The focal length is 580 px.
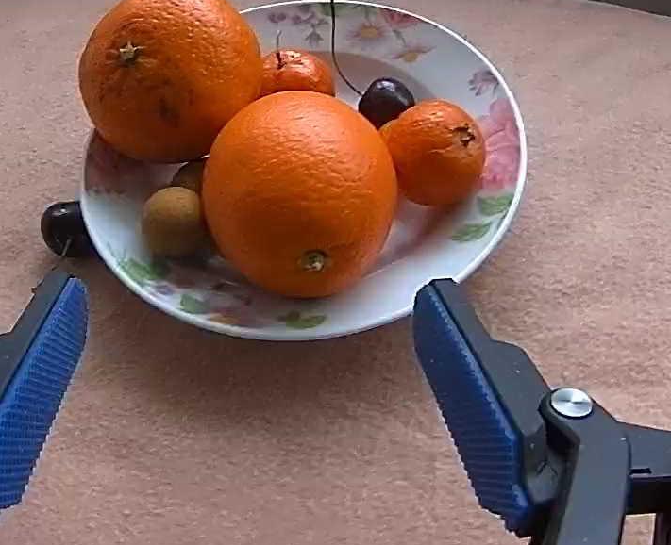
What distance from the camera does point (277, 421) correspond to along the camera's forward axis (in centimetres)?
19.0

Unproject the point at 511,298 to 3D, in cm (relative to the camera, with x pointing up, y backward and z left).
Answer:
(-1.2, -21.2, -6.6)

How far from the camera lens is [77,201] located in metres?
0.225

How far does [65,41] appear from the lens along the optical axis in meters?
0.314

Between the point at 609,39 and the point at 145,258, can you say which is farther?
the point at 609,39

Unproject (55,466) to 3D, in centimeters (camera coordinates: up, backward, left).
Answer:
(-7.3, -18.0, 9.3)

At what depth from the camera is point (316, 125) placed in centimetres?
17.0

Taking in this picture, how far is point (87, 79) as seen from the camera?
19.9 cm

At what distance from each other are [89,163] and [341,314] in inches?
4.77

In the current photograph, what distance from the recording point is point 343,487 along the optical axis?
177mm

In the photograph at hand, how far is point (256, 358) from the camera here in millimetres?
203

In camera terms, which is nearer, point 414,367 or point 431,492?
point 431,492

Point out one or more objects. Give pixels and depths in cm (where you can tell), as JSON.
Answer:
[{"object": "dark cherry", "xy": [385, 102]}, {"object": "floral plate", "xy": [391, 289], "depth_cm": 19.0}]

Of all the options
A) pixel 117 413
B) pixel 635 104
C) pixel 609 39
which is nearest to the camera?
pixel 117 413

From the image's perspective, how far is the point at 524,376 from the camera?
0.093m

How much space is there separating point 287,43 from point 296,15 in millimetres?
16

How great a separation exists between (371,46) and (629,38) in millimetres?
161

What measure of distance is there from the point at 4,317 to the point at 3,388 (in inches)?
6.42
